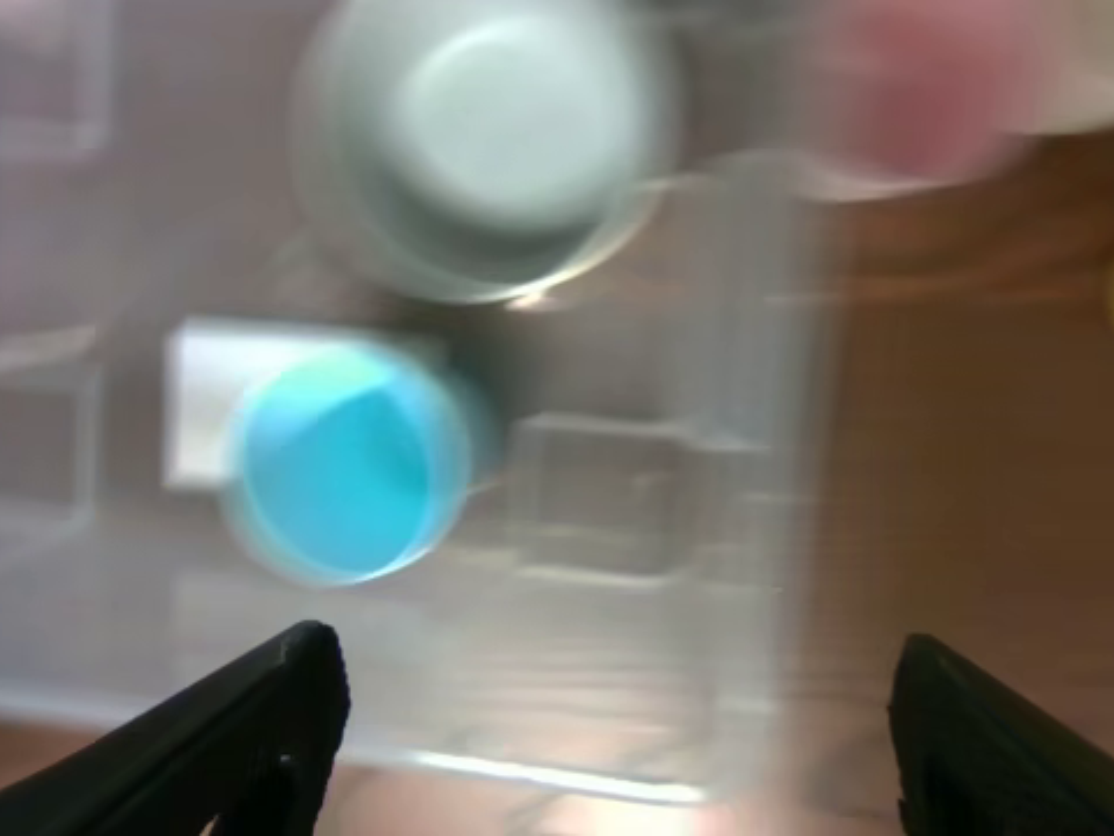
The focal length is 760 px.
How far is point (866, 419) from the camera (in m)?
0.32
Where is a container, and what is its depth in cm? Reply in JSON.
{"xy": [565, 651], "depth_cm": 33.9}
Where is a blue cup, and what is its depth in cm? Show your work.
Location: (344, 498)
Edge pixels: (295, 364), (397, 568)
Span in the image = sqrt((397 - 295)^2 + (568 - 364)^2) = 228 px
Real span: about 8.4 cm
Distance from the camera = focal length * real span / span in the image = 760 * 8.4 / 228 = 28.0 cm
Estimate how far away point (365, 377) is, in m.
0.29
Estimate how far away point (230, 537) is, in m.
0.34
